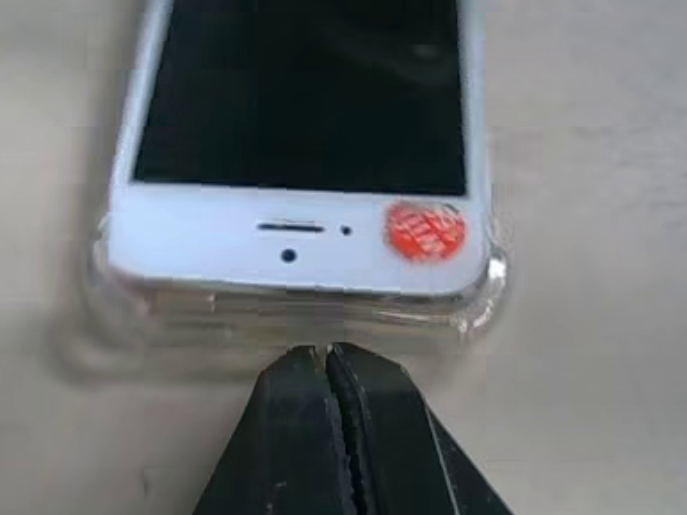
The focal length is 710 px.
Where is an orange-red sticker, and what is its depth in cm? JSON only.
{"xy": [426, 232], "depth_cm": 10.5}
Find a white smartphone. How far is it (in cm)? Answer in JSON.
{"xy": [303, 148], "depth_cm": 11.3}
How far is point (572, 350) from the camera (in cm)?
10.5
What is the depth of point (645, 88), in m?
0.131
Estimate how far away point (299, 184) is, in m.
0.109
